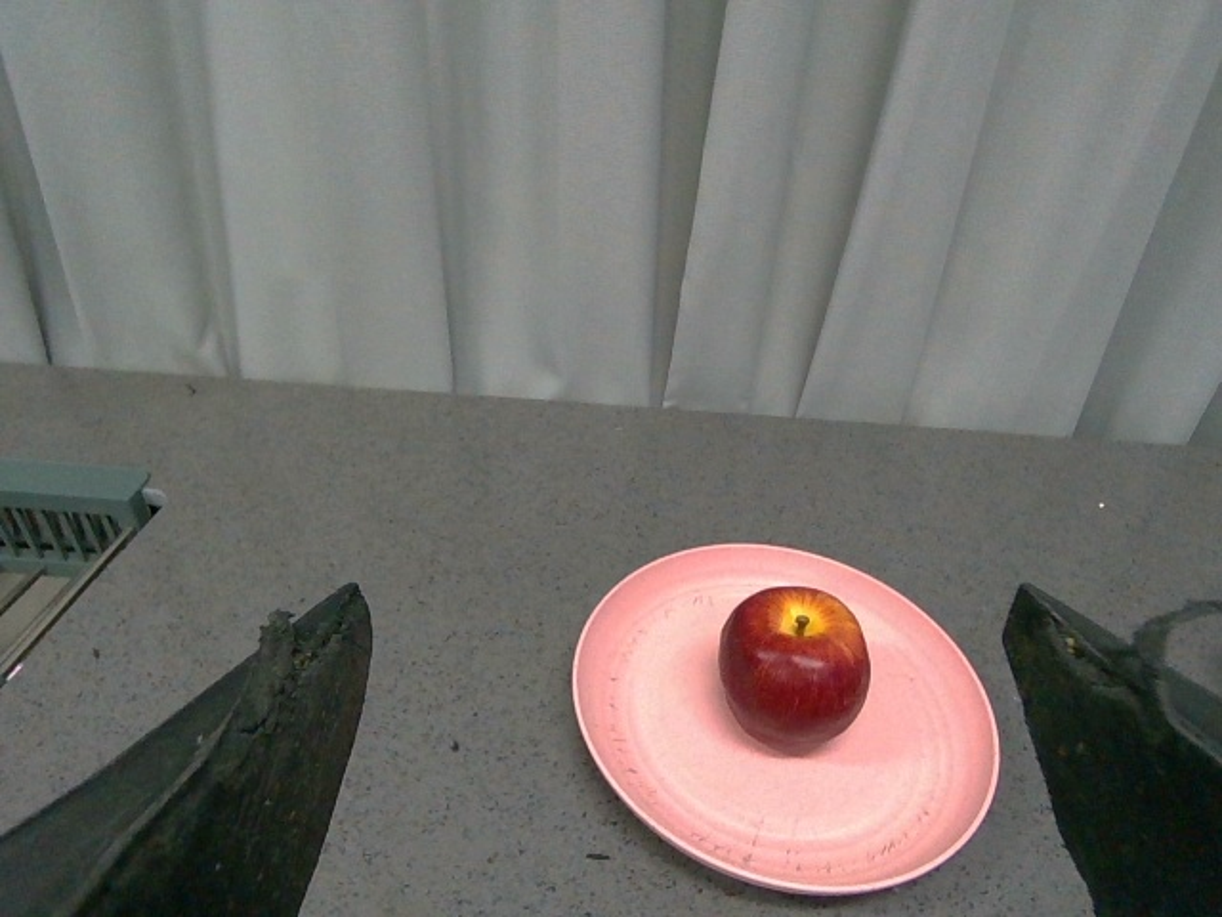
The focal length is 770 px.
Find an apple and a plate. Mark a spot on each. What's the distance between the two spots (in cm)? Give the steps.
Apple: pixel (791, 654), depth ≈ 37.1 cm
Plate: pixel (854, 816), depth ≈ 37.4 cm
Offset across the image ≈ 8.8 cm
Depth offset = 37.4 − 37.1 = 0.3 cm
Total distance = √(offset across the image² + depth offset²) = √(8.8² + 0.3²) = 8.8 cm
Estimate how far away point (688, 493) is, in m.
0.608
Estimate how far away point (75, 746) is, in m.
0.391
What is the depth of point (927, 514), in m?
0.606
